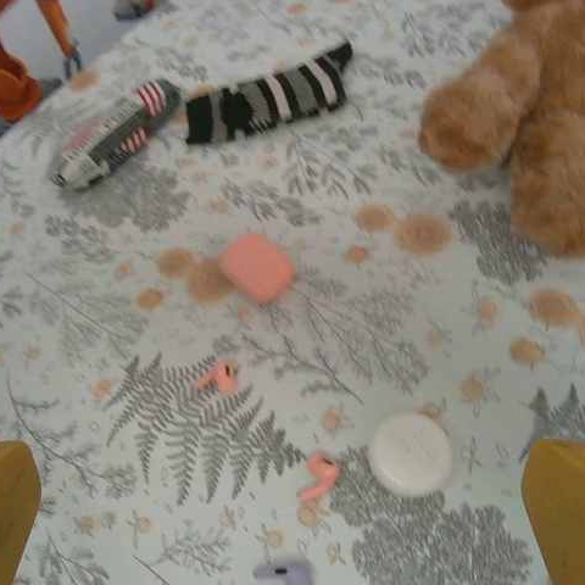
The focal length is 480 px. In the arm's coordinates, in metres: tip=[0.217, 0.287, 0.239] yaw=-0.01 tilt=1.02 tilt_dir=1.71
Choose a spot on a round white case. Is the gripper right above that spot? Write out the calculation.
Round white case: pixel (411, 452)
Where the gripper would land: (368, 540)
Gap right in the image: about 0.031 m
Gap up in the image: about 0.044 m
Image right, in the arm's axes = (cos(yaw), sin(yaw)) = (cos(-0.01), sin(-0.01)) = (1.000, -0.010)
Image up, in the arm's axes = (-sin(yaw), cos(yaw)) = (0.010, 1.000)
Move = gap right * image right + gap up * image up = 0.031 * (1.000, -0.010) + 0.044 * (0.010, 1.000) = (0.031, 0.044) m
New position = tip + move = (0.217, 0.287) + (0.031, 0.044) = (0.248, 0.331) m
Length of the move = sqrt(0.031^2 + 0.044^2) = 0.054 m
Lined up (within 0.02 m)? 0.054 >= 0.02, so no
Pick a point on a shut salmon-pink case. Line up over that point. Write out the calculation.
Shut salmon-pink case: pixel (257, 267)
Where the gripper would land: (368, 540)
Gap right in the image: about -0.066 m
Gap up in the image: about 0.188 m
Image right, in the arm's axes = (cos(yaw), sin(yaw)) = (cos(-0.01), sin(-0.01)) = (1.000, -0.010)
Image up, in the arm's axes = (-sin(yaw), cos(yaw)) = (0.010, 1.000)
Move = gap right * image right + gap up * image up = -0.066 * (1.000, -0.010) + 0.188 * (0.010, 1.000) = (-0.064, 0.189) m
New position = tip + move = (0.217, 0.287) + (-0.064, 0.189) = (0.153, 0.476) m
Length of the move = sqrt((-0.064)^2 + 0.189^2) = 0.200 m
Lined up to begin with (within 0.02 m)? 0.200 >= 0.02, so no
